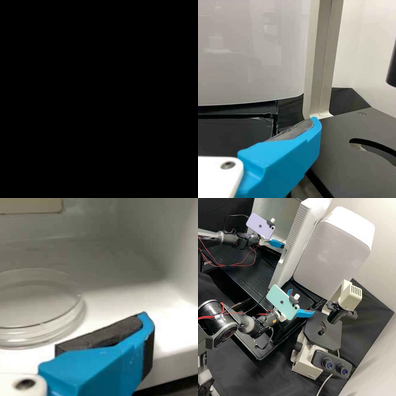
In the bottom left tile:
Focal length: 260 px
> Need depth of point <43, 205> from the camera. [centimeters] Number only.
39.0
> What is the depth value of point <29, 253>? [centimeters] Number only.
37.5
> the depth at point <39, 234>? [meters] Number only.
0.408
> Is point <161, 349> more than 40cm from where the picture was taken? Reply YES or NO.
NO
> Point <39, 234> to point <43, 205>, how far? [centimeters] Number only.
4.3
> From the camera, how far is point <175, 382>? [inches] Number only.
9.1
